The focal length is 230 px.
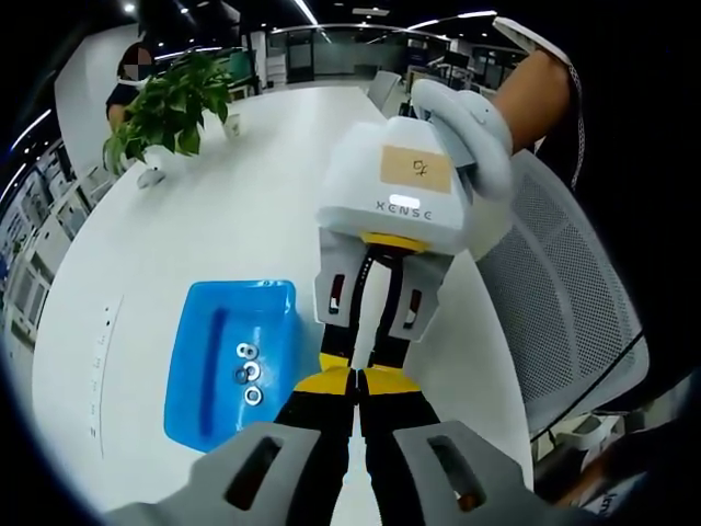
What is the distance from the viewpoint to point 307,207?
1.194ft

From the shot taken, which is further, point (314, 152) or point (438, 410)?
point (314, 152)

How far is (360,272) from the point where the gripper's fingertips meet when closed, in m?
0.063

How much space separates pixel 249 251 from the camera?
0.302 meters

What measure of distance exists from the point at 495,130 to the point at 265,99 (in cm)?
152.6

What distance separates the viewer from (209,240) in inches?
12.42

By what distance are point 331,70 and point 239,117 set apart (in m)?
6.013

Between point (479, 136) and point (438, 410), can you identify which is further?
point (438, 410)

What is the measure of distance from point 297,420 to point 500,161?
0.382 feet

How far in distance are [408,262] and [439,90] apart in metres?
0.099

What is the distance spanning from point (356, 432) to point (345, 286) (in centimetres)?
14.1

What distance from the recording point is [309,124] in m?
0.649

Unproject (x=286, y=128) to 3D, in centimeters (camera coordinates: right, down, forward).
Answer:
(-22.3, -43.6, 63.0)

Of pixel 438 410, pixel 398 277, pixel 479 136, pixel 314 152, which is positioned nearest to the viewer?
pixel 479 136

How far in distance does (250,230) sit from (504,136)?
1.123 feet

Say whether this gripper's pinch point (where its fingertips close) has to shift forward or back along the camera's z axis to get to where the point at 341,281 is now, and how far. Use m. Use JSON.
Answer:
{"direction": "forward", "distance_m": 0.034}

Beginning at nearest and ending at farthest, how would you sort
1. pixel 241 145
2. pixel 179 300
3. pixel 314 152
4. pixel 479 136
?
pixel 479 136
pixel 179 300
pixel 314 152
pixel 241 145

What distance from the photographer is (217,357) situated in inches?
8.03

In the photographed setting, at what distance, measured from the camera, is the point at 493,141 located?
2.66 inches

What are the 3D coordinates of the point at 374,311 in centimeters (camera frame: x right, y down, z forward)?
(2.0, 5.3, 25.2)

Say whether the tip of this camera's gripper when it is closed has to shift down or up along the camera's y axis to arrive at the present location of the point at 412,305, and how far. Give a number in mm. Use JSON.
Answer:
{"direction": "up", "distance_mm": 32}

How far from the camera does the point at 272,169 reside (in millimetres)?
450

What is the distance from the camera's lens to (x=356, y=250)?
0.144m

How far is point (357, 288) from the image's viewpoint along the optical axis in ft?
0.494

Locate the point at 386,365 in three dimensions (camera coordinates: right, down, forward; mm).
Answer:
(21, 69, 147)

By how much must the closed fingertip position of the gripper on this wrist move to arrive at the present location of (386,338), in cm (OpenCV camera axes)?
(1.7, -0.9, 3.2)

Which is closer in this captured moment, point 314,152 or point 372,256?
point 372,256
